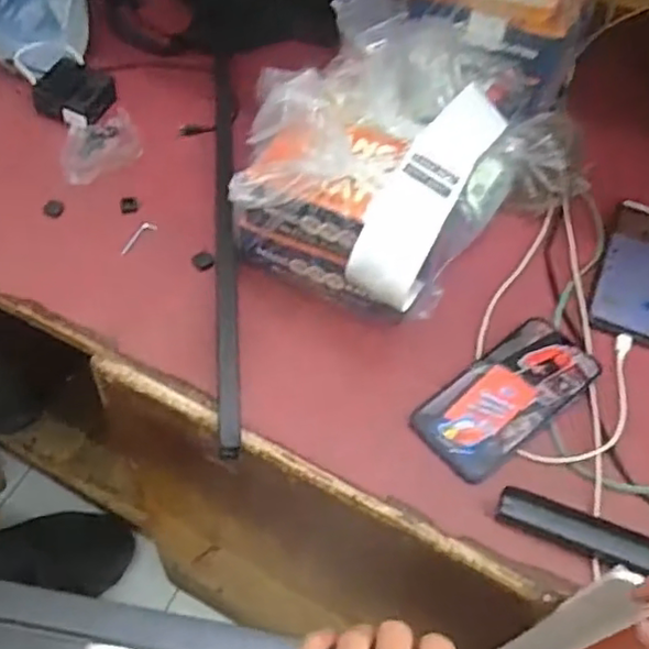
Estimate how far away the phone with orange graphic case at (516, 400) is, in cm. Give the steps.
Opposite edges: (437, 456), (567, 337)
Physical span: about 15.6 cm
Span in pixels = sqrt((567 - 437)^2 + (456 - 337)^2) = 176 px
Focal length: about 690 px
Distance from the camera = focal length * physical span / span in pixels = 690 * 15.6 / 176 = 61.2 cm
